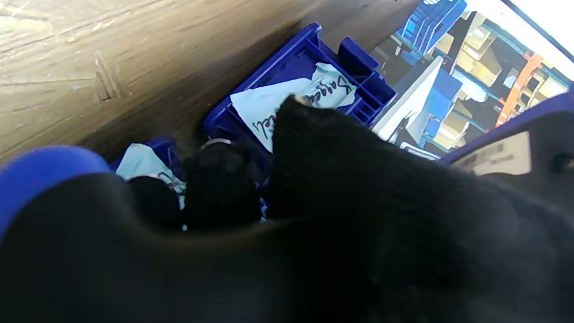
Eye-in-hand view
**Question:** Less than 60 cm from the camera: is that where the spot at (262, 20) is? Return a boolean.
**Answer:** true

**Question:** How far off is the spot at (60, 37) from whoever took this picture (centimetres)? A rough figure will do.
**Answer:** 19 cm

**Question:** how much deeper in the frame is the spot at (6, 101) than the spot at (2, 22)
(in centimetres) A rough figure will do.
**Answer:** 3 cm

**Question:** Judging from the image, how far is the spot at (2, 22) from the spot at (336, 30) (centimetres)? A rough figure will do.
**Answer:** 48 cm

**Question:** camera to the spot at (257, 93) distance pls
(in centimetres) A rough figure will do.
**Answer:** 40 cm

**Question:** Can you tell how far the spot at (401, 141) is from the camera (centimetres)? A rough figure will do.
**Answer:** 86 cm

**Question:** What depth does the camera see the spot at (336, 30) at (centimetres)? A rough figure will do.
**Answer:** 56 cm

